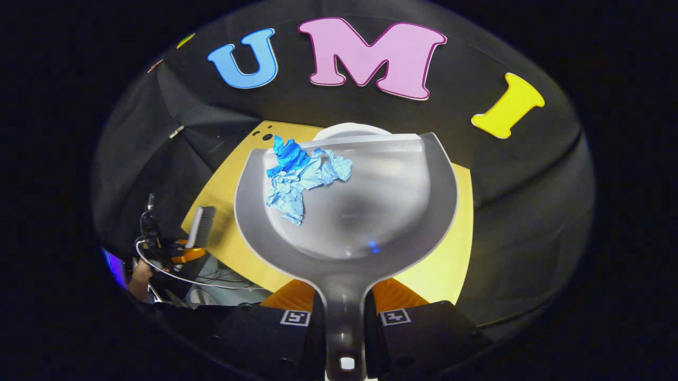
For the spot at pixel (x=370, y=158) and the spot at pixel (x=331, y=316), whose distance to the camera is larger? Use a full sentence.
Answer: Of the two, the spot at pixel (x=370, y=158) and the spot at pixel (x=331, y=316), the farther is the spot at pixel (x=370, y=158).
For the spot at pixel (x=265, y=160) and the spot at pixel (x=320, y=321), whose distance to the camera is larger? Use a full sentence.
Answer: Of the two, the spot at pixel (x=265, y=160) and the spot at pixel (x=320, y=321), the farther is the spot at pixel (x=265, y=160).
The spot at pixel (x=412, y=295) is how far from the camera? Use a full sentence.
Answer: From the lens, the spot at pixel (x=412, y=295) is about 8.0 cm away.
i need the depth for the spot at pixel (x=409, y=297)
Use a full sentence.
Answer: From the lens, the spot at pixel (x=409, y=297) is about 7.7 cm away.
